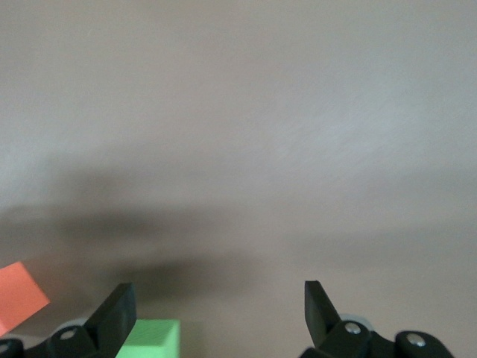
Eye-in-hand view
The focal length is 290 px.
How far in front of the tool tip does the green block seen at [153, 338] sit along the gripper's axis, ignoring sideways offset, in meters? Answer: 0.11 meters.
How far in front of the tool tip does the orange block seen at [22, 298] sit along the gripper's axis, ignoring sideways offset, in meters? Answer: 0.13 meters.
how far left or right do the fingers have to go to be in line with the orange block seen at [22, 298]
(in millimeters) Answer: 220 millimeters left.
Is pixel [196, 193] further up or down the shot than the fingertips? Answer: Up.
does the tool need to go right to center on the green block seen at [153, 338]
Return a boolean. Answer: False
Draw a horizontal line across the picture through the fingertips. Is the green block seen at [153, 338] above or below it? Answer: Below.
